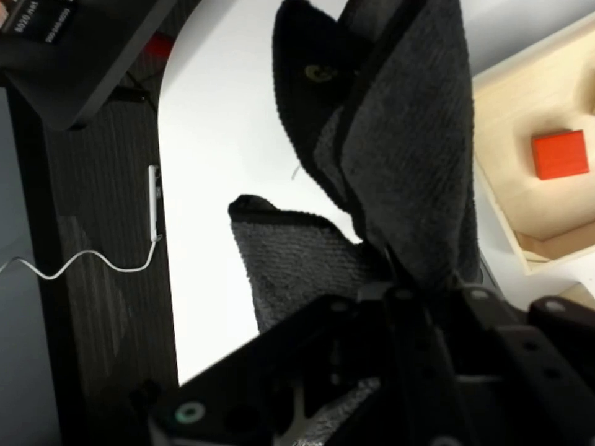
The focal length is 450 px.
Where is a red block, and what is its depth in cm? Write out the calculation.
Location: (561, 154)
Endpoints: (556, 133), (563, 177)
Apparent span = √((563 - 556)² + (177 - 133)²) = 45 px
Real span ≈ 3.0 cm
Depth = focal length × real span / apparent span = 450 × 3.0 / 45 = 30.0 cm
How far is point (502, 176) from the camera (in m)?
0.348
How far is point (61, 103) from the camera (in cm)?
36.7
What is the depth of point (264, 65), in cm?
39.2
